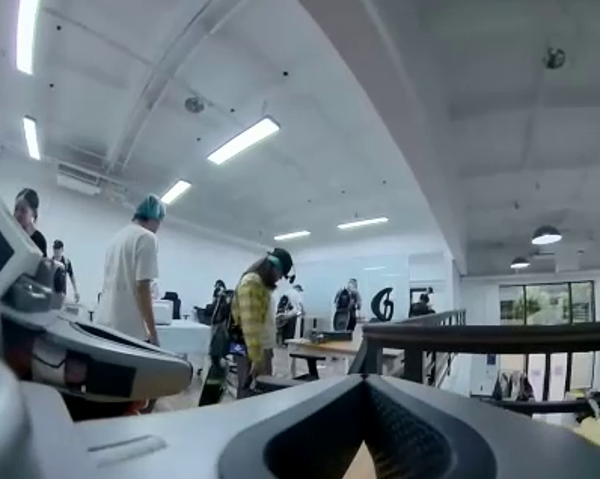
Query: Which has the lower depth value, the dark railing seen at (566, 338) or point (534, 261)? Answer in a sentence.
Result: In this photo, of the dark railing seen at (566, 338) and point (534, 261), the one closer to the camera is the dark railing seen at (566, 338).
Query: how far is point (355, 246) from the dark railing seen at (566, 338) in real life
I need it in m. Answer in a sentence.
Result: In the real scene, the dark railing seen at (566, 338) and point (355, 246) are separated by 6.06m, point to point.
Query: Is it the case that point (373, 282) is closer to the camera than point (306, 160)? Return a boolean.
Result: False
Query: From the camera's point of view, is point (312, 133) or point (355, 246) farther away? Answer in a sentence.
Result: Out of point (355, 246) and point (312, 133), the one further from the camera is point (355, 246).
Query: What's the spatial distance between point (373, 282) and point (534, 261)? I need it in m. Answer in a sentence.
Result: The vector from point (373, 282) to point (534, 261) has a length of 4.63m.
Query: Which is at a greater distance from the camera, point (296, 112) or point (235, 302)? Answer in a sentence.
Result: Of the pair point (296, 112) and point (235, 302), the one farther out is point (296, 112).
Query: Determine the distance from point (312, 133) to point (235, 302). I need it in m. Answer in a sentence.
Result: Between point (312, 133) and point (235, 302), the distance is 3.13m.
